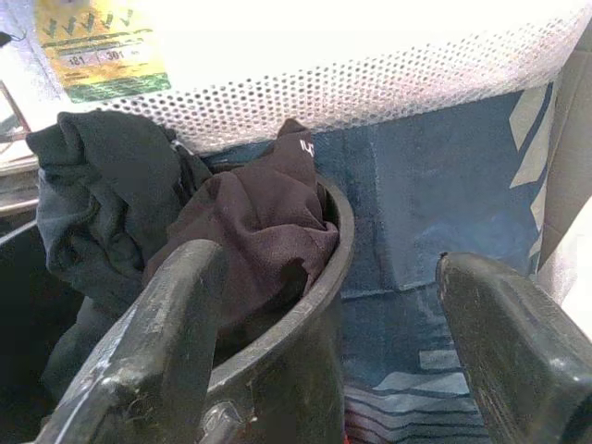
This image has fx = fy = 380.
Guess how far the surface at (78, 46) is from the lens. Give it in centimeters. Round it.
29 cm.
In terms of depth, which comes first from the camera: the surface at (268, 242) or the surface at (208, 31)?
The surface at (268, 242).
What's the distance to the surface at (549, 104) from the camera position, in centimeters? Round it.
46 cm.
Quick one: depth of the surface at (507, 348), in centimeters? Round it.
7 cm.
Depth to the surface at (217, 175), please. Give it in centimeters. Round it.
27 cm.
